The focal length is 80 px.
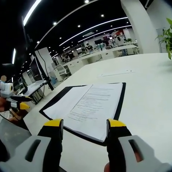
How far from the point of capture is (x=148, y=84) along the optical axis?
273 millimetres

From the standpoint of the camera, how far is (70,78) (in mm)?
859

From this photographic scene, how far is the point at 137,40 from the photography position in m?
1.91

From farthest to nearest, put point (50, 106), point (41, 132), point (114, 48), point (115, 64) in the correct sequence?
point (114, 48), point (115, 64), point (50, 106), point (41, 132)

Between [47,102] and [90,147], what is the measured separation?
471mm

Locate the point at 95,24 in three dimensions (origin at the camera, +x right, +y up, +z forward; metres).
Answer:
(0.693, 4.077, 3.779)

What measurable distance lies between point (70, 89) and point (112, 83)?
316 millimetres

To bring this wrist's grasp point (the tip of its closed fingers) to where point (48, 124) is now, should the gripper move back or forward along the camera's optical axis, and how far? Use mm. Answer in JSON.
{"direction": "back", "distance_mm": 41}

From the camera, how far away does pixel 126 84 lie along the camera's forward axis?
35.4 cm

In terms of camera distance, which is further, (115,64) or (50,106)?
(115,64)

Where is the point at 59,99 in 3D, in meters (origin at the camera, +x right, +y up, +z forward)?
(-0.177, -0.093, 0.484)

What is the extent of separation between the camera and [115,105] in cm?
25.7

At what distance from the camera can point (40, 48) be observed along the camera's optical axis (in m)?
4.01

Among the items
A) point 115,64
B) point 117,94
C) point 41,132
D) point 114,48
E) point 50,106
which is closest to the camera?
point 41,132

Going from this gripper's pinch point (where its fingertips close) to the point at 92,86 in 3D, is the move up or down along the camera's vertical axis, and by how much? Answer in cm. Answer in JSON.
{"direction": "up", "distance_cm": 6.4}

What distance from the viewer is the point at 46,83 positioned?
2.083 ft

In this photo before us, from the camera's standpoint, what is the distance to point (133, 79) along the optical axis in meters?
0.36

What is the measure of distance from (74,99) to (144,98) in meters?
0.34

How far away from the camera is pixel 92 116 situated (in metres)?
0.25

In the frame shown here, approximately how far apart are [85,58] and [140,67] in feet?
8.61

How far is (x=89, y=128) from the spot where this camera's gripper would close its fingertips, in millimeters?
106

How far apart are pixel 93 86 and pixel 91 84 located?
0.06 meters

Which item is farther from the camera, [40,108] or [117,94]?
[40,108]

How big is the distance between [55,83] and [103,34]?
561.2 centimetres

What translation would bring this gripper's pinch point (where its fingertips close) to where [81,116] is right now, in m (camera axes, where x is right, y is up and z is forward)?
(-0.015, -0.050, 0.144)

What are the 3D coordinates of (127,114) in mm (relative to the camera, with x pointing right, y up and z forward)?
(136, -92, 206)

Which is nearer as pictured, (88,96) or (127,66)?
(88,96)
